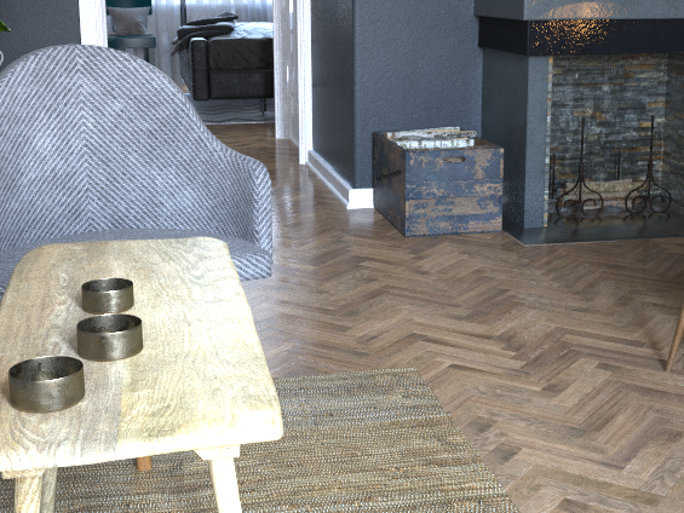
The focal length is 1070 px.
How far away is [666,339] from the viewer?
9.43 feet

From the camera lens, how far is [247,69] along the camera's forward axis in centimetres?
727

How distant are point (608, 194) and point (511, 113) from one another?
1.84 ft

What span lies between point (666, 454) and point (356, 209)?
2467 mm

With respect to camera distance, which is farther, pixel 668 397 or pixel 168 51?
pixel 168 51

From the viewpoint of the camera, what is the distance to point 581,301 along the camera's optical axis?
321 cm

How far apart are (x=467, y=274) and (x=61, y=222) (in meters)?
1.56

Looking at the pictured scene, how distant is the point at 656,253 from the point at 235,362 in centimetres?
287

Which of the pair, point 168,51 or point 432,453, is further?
point 168,51

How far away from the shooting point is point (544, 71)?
157 inches

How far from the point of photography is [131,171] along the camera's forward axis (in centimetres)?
239

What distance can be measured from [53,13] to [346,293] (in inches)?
106

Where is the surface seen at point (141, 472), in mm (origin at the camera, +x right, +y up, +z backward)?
(-394, -423, -2134)

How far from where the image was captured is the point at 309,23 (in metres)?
5.43

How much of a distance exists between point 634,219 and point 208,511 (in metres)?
2.76

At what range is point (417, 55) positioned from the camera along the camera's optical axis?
4453 mm

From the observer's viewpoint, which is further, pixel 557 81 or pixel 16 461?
pixel 557 81

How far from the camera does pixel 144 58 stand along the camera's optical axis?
379 inches

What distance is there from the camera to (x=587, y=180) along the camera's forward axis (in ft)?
15.4

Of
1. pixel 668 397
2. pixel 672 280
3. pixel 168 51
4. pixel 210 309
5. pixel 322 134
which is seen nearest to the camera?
pixel 210 309

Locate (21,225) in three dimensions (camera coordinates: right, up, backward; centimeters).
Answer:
(-68, 7, -228)

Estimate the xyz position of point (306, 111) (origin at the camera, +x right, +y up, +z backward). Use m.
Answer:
(-0.18, 0.75, -5.54)

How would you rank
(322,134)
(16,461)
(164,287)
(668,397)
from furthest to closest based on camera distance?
1. (322,134)
2. (668,397)
3. (164,287)
4. (16,461)
